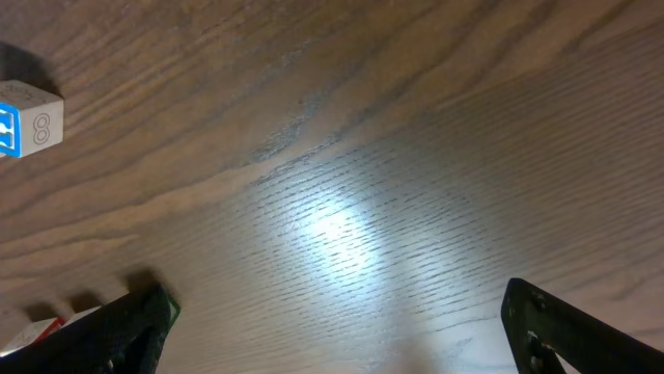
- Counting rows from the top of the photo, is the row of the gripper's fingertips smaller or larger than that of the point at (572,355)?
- smaller
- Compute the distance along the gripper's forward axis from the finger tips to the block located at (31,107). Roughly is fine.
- 0.11 meters
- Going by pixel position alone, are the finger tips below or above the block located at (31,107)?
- below
